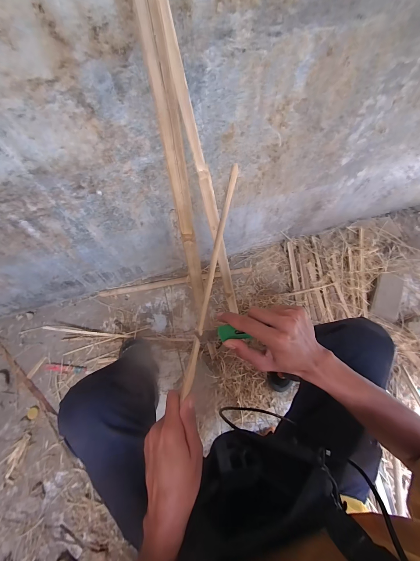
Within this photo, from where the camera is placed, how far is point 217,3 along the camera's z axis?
40.5 cm

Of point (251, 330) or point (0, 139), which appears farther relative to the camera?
point (0, 139)

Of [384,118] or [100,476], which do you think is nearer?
[100,476]

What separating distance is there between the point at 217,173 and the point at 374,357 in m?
0.601

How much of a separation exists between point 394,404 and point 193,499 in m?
0.310

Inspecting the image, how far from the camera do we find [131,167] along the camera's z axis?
24.59 inches

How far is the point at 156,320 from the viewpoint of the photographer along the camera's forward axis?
102.6 cm

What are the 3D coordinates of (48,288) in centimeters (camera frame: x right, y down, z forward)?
(-64.5, 3.4, 96.4)

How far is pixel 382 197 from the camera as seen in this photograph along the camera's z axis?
3.540 feet

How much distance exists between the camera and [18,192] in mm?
590

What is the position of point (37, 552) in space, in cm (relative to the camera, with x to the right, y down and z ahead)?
(-52.1, 82.3, 72.9)

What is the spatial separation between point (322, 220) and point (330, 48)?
0.684 metres

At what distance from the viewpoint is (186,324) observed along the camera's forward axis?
1013 millimetres

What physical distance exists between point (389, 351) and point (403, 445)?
0.150 metres

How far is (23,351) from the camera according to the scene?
0.982 metres

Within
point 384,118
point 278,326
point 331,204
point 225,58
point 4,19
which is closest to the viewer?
point 278,326

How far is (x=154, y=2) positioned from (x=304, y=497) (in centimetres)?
63.2

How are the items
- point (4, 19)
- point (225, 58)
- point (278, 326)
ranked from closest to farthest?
point (278, 326) < point (4, 19) < point (225, 58)

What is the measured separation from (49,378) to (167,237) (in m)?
0.712

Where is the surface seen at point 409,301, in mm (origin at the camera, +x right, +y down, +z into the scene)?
(823, 86, 995)

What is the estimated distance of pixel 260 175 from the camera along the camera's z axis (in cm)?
74.7

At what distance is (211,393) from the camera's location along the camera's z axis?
88.7cm

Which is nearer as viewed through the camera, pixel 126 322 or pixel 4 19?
pixel 4 19
